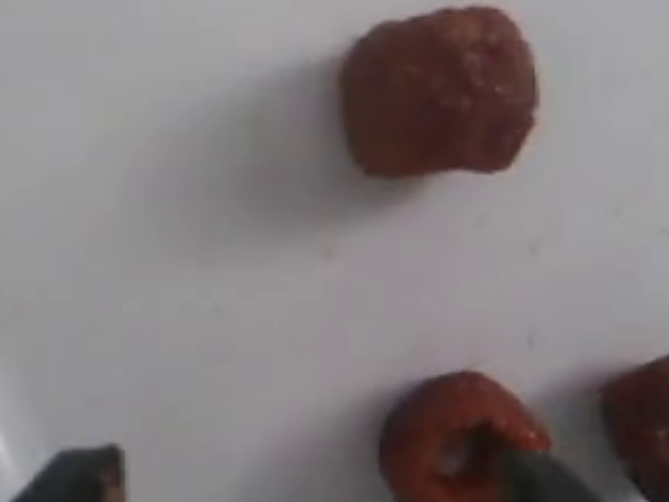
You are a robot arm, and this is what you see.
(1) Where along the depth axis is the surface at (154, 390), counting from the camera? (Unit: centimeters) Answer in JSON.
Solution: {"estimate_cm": 18.2}
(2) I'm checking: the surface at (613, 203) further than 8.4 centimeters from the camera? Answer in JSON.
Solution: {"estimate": true}
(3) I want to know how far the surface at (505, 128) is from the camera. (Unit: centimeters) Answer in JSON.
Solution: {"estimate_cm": 16.1}
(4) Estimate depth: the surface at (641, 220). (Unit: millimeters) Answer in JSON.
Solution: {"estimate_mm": 191}
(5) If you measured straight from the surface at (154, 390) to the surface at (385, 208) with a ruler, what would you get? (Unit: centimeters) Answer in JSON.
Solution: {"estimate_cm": 4.6}
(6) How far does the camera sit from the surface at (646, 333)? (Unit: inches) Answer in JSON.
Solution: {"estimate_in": 7.6}
